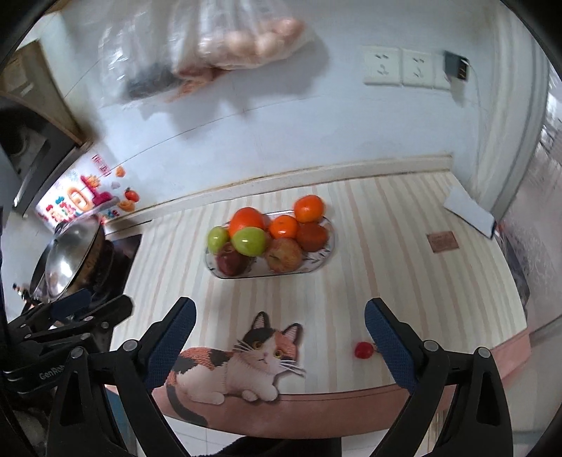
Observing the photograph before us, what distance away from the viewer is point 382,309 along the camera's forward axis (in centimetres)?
9.3

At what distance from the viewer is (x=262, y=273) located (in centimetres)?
42.3

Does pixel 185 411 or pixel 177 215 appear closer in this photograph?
pixel 185 411

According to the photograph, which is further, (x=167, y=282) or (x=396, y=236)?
(x=167, y=282)

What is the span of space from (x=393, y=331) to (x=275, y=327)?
1.021 ft

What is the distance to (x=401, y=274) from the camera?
0.357 meters

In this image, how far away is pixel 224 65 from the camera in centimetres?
26.6

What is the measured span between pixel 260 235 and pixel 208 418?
357mm

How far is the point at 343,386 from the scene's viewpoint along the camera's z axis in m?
0.271

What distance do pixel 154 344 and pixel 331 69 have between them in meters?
0.481

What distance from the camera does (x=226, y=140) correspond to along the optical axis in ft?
1.522

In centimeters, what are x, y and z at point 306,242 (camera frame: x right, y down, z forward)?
(5.1, 0.7, 39.3)

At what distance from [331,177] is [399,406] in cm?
52.9

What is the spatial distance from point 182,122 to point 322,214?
14.90 inches

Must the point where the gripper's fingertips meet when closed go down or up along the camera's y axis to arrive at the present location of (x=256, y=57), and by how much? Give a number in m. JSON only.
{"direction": "up", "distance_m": 0.326}

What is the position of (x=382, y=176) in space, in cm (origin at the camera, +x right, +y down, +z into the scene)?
(27.9, -16.6, 51.9)

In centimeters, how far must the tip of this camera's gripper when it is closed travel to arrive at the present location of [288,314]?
26.0

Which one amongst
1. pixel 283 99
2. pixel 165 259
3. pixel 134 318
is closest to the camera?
pixel 283 99

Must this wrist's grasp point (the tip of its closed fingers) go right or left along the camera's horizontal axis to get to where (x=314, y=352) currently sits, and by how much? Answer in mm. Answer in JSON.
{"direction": "right", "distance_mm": 58}

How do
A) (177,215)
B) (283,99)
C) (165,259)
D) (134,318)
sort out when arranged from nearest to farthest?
(283,99) < (134,318) < (165,259) < (177,215)

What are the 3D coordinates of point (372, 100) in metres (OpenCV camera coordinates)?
(0.204, -0.302, 0.369)

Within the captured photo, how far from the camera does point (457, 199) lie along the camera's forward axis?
39.9 centimetres

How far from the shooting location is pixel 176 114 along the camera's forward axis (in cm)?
39.2

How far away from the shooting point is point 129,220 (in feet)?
2.149

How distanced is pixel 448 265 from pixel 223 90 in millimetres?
577

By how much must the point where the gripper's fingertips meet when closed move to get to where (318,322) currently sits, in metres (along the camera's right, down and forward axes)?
(0.067, 0.106, 0.218)
